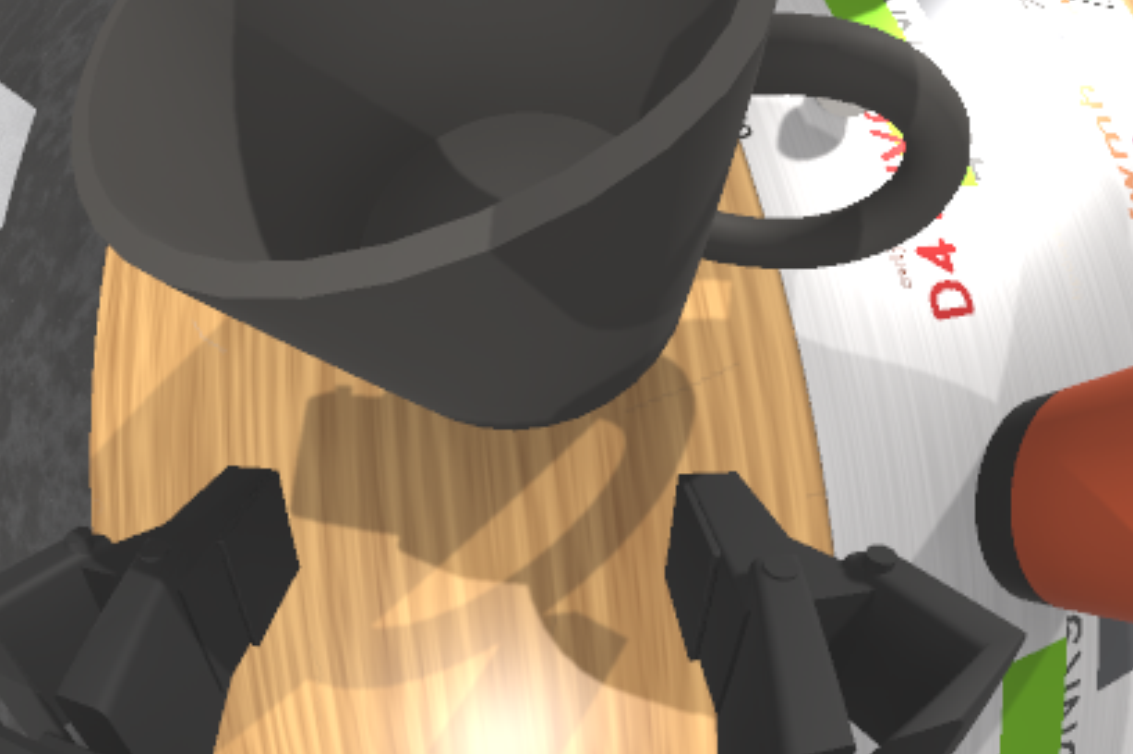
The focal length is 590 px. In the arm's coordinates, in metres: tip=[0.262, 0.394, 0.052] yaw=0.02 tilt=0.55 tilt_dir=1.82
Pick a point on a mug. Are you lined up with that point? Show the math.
Mug: at (469, 79)
Spot straight below the gripper: (503, 522)
Error right in the image ~ -0.006 m
Error up in the image ~ 0.098 m
Image right, in the arm's axes = (cos(yaw), sin(yaw)) = (cos(0.02), sin(0.02)) = (1.000, 0.020)
Image up, in the arm's axes = (-sin(yaw), cos(yaw)) = (-0.020, 1.000)
Move = error right * image right + error up * image up = -0.006 * (1.000, 0.020) + 0.098 * (-0.020, 1.000) = (-0.008, 0.098) m
Target = tip + move = (0.262, 0.394) + (-0.008, 0.098) = (0.254, 0.492) m
Distance to move = sqrt((-0.008)**2 + 0.098**2) = 0.098 m
Lined up (within 0.02 m)? 0.098 >= 0.02, so no
